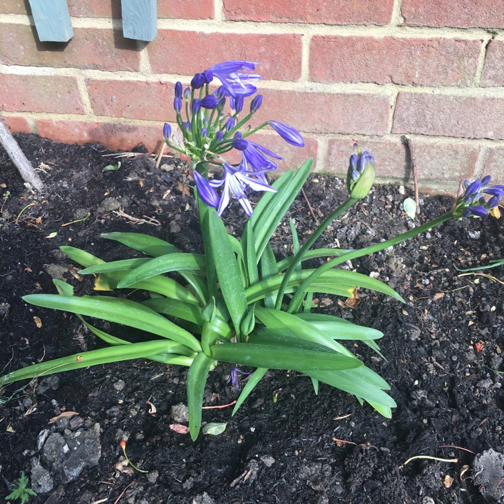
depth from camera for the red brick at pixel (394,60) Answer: 993 millimeters
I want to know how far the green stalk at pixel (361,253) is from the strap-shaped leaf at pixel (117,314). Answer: 274 millimeters
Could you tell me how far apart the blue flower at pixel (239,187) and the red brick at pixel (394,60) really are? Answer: 401 millimeters
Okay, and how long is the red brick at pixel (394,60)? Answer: 224 millimeters
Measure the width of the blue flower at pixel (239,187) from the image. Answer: 65 millimeters
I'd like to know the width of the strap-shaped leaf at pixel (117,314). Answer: 24 millimeters
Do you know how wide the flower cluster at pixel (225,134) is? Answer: 149 millimeters
